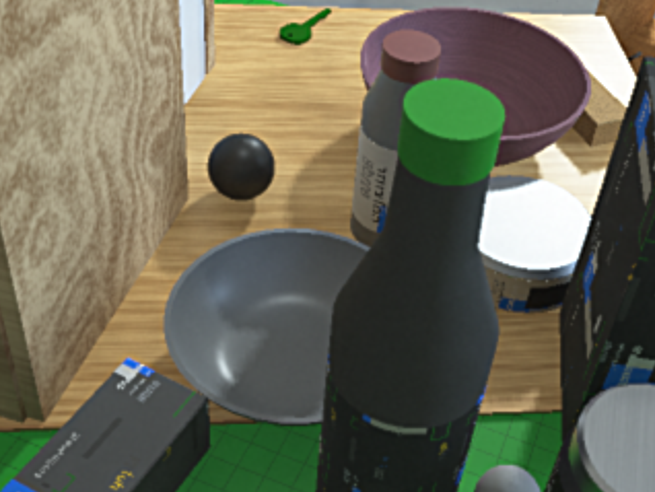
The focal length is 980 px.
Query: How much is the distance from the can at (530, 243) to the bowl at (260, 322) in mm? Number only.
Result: 151
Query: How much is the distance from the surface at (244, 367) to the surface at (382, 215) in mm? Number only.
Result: 118
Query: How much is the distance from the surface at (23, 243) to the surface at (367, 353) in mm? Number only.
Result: 161
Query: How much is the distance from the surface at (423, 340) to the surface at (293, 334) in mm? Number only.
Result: 200
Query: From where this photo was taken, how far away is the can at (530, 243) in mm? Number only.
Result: 528
